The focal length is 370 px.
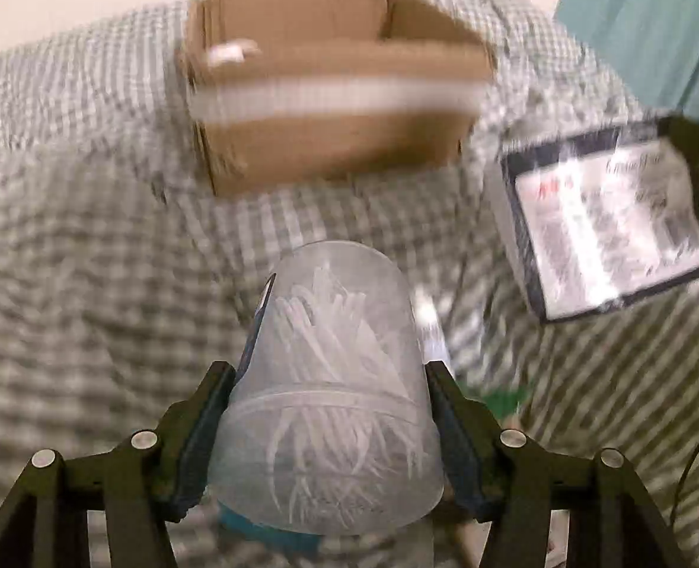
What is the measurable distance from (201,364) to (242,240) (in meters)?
0.110

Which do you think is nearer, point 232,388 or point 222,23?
point 232,388

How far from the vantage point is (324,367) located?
91 millimetres

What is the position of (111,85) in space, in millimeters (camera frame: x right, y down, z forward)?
(-307, -255, 345)

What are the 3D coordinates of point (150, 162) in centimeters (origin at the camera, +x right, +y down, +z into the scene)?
(-19.3, -11.7, 30.3)

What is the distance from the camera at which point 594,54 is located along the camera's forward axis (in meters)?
0.509

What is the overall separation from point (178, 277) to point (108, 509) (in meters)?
0.213

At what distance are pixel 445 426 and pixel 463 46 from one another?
36.1cm

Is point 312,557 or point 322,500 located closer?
point 322,500

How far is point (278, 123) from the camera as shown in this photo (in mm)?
255

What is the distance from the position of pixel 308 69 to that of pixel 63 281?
220mm

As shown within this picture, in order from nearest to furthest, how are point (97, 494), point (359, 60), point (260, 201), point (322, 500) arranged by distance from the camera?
point (97, 494), point (322, 500), point (359, 60), point (260, 201)

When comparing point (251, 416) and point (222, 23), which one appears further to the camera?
point (222, 23)

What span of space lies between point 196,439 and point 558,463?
0.087m

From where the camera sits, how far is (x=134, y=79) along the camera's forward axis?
0.358 metres

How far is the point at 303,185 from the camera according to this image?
1.049ft

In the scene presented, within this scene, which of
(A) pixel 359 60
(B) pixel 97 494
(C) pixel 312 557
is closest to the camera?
(B) pixel 97 494

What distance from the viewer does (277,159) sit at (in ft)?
0.944

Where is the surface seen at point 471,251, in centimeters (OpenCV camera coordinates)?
(10.9, -2.9, 31.3)

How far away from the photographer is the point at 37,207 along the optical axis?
0.199 meters

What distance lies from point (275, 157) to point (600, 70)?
2.199ft

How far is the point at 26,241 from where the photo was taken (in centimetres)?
18.3

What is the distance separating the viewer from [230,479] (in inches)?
3.18
